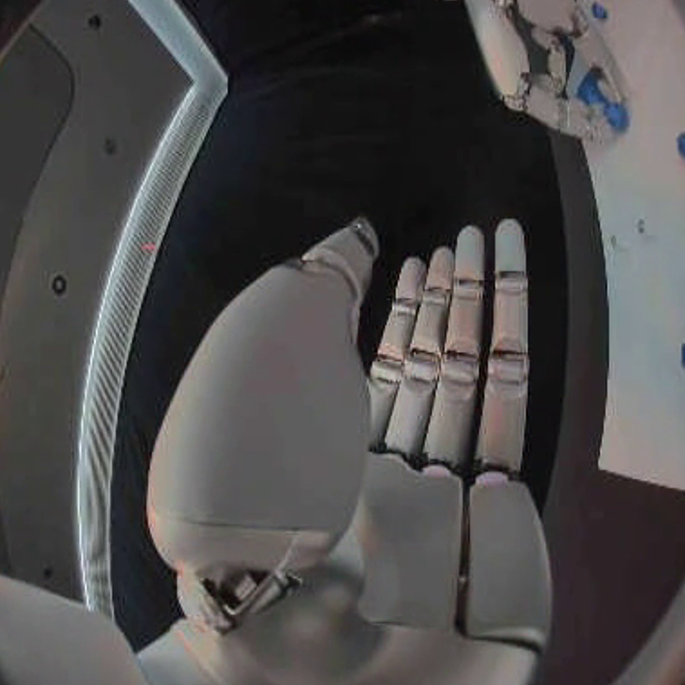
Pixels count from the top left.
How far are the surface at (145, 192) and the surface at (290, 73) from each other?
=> 946 millimetres
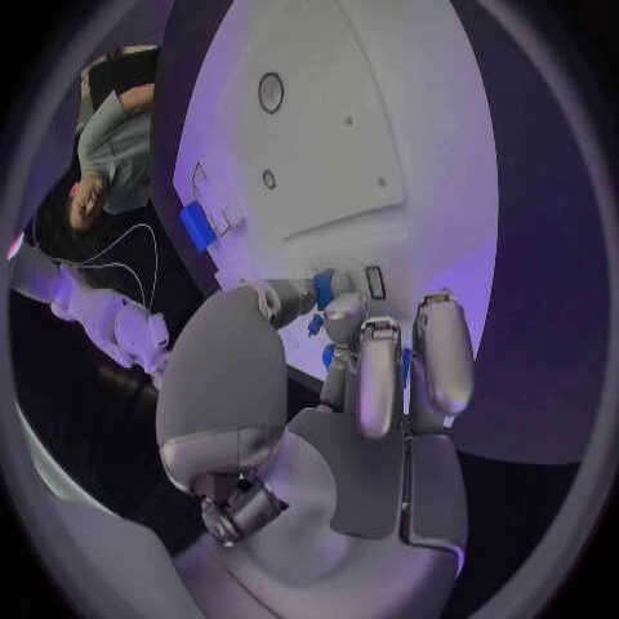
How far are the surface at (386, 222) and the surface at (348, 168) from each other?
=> 33 millimetres
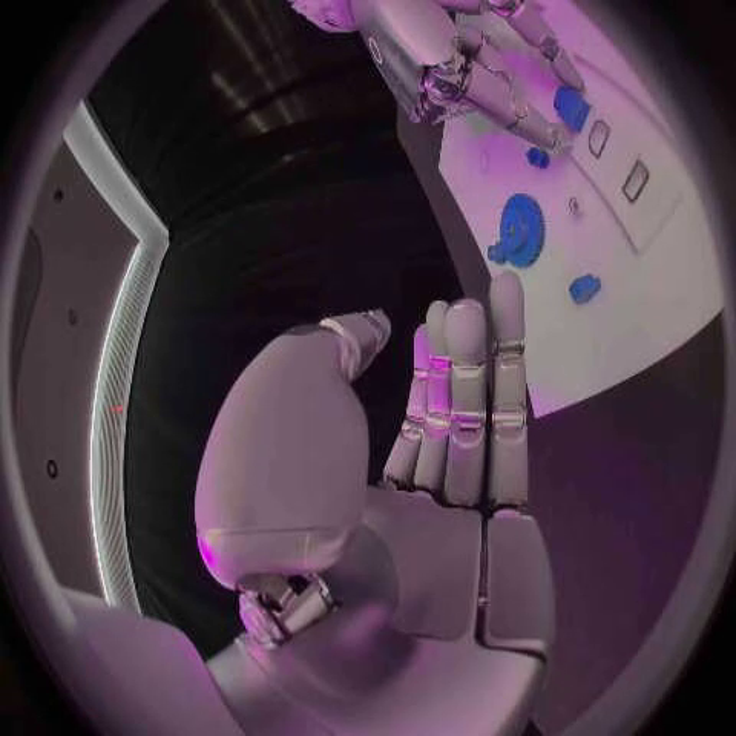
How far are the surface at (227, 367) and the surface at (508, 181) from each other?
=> 852 millimetres
